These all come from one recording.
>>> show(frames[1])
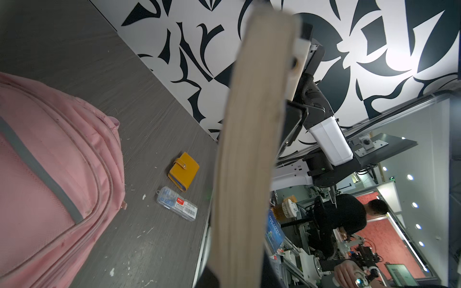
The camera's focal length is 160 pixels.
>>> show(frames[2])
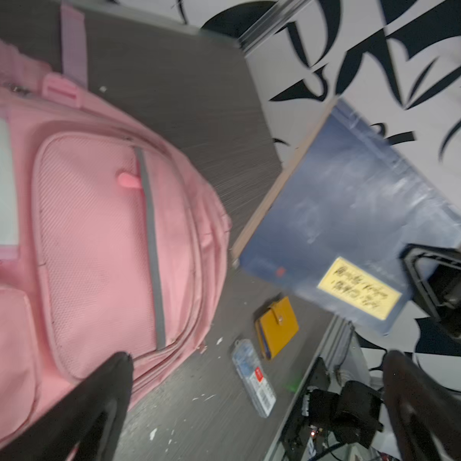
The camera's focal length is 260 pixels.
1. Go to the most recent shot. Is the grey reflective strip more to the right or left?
Left
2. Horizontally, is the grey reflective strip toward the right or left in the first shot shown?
Left
